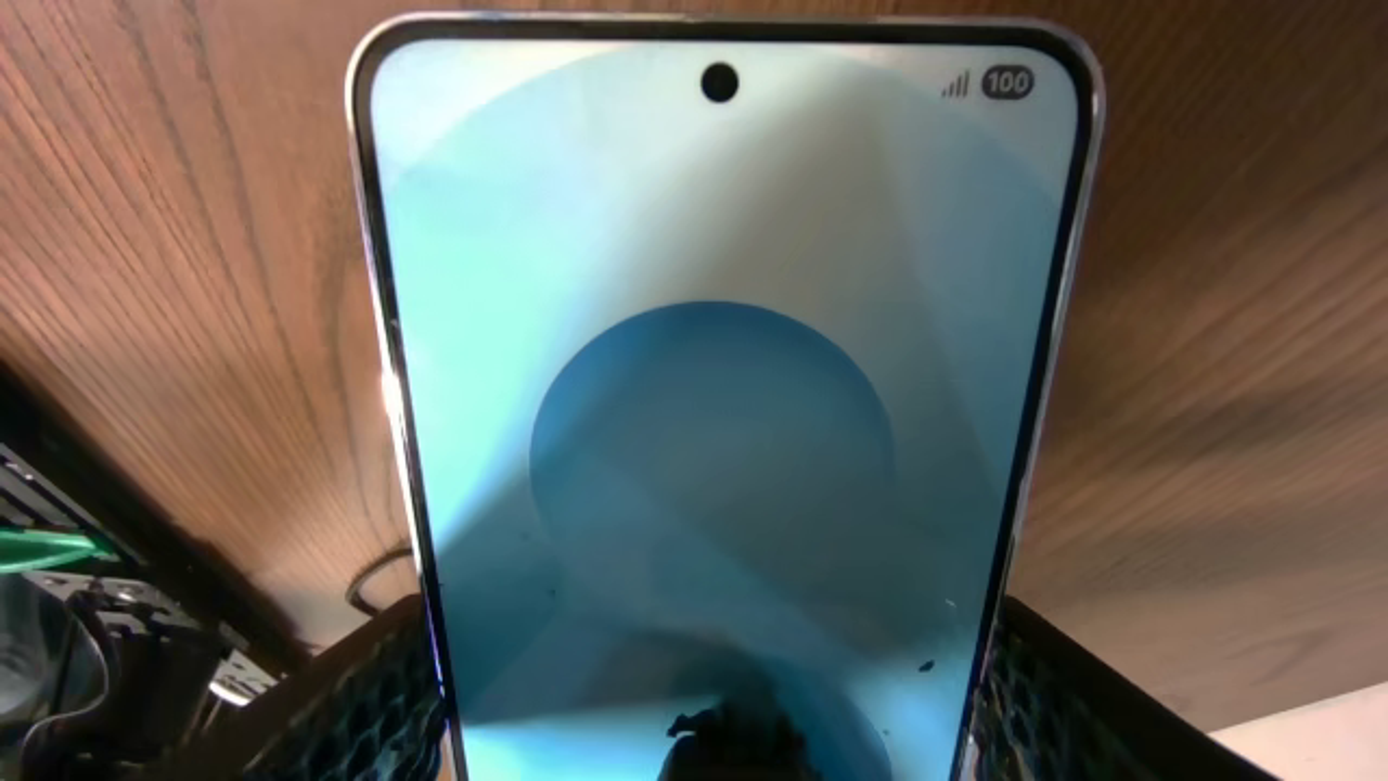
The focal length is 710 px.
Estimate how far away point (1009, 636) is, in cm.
8.4
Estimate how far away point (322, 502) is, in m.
0.342
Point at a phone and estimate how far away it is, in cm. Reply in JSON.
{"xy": [721, 224], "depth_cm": 7.2}
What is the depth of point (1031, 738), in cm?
7.9
